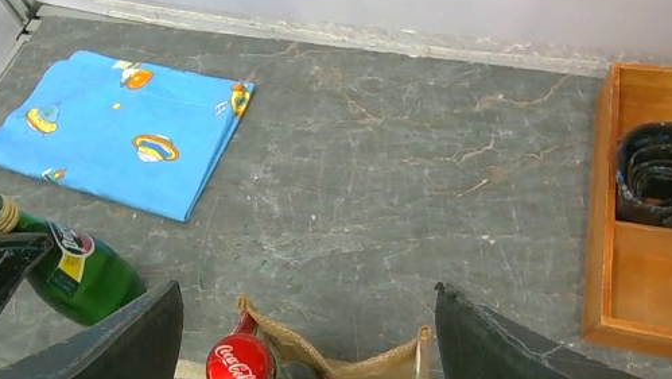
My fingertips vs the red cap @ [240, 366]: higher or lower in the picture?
In the picture, the fingertips appear higher than the red cap @ [240, 366].
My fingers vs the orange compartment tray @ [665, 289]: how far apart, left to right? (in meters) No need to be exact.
That's 0.29 meters to the right.
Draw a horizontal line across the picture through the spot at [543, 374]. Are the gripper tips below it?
No.
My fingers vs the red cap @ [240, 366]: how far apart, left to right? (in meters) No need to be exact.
That's 0.03 meters to the left.
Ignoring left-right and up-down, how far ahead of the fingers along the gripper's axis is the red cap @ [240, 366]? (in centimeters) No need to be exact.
Something like 1 centimeter.
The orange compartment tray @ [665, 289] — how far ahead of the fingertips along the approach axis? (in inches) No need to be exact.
6 inches along the approach axis.
